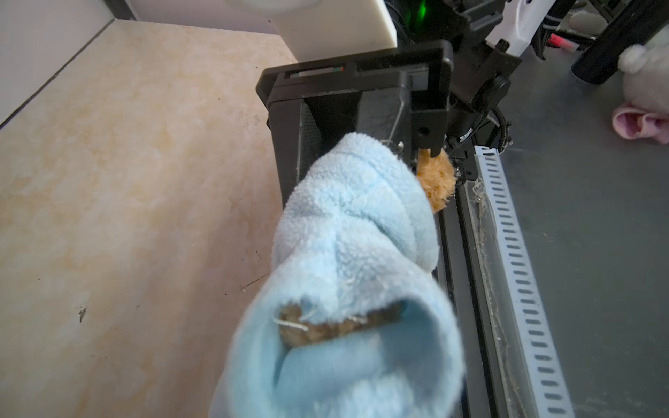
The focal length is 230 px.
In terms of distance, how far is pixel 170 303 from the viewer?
0.904 feet

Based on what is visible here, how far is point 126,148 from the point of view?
14.94 inches

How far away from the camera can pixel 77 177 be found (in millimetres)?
351

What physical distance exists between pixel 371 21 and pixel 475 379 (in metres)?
0.33

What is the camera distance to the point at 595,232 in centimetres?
33.4

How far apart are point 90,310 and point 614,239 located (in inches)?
26.96

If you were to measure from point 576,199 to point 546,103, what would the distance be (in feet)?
0.69

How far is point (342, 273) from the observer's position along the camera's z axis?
53 millimetres

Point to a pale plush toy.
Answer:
[643,72]

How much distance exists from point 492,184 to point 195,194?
0.46 m

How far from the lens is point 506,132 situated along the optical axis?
408 millimetres

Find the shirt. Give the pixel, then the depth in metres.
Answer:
(347, 253), 0.054 metres

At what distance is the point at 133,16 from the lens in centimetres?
60.9

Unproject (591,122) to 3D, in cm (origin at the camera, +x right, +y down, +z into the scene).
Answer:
(48.0, -13.4, 44.0)

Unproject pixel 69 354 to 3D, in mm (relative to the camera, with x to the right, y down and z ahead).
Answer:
(-287, 156, 249)

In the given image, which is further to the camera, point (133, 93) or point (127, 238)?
point (133, 93)

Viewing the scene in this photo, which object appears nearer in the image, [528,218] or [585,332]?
[585,332]

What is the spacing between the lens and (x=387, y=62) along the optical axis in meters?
0.10
